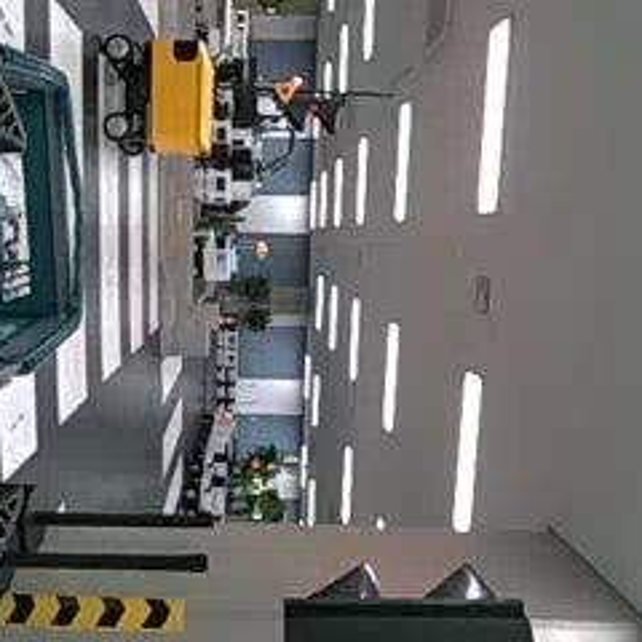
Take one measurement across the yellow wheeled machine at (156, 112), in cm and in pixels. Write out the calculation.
Physical span ~ 72.0 cm
Endpoints: (155, 152), (160, 42)
Span in pixels = sqrt((160 - 155)**2 + (152 - 42)**2) = 110 px
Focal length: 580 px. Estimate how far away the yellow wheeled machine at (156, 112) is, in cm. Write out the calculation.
Depth = focal length * physical span / span in pixels = 580 * 72.0 / 110 = 379.6 cm
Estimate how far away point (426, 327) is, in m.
5.35
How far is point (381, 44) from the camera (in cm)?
730.2
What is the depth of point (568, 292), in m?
3.01
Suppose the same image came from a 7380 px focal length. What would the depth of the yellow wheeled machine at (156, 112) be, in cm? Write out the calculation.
Depth = focal length * physical span / span in pixels = 7380 * 72.0 / 110 = 4830.5 cm
